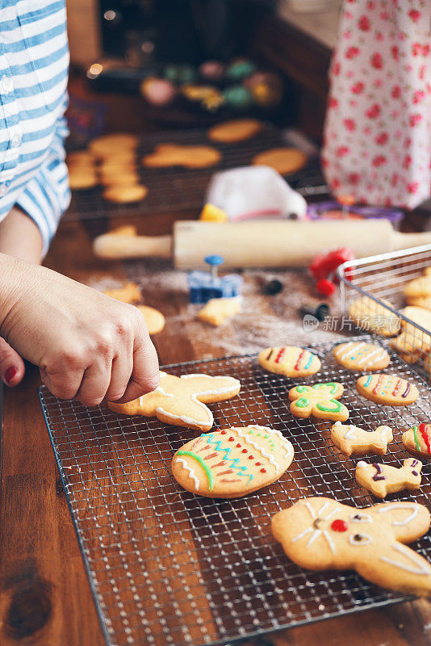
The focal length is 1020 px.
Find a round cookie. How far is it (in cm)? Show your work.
Location: (232, 462)
Edges: (172, 471), (293, 450)
Size in the image = sqrt((293 - 172)^2 + (471 - 450)^2) = 123 px
Actual size ≈ 8.2 cm
Distance = focal length * actual size / size in the image = 1020 * 8.2 / 123 = 68.0 cm
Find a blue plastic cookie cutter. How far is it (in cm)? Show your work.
Location: (213, 283)
Edges: (189, 286), (241, 278)
Size in the image = sqrt((241 - 189)^2 + (286 - 278)^2) = 53 px
Actual size ≈ 4.6 cm
Distance = focal length * actual size / size in the image = 1020 * 4.6 / 53 = 88.5 cm
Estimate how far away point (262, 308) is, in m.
0.875
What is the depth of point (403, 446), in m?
0.702
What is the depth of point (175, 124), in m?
1.291
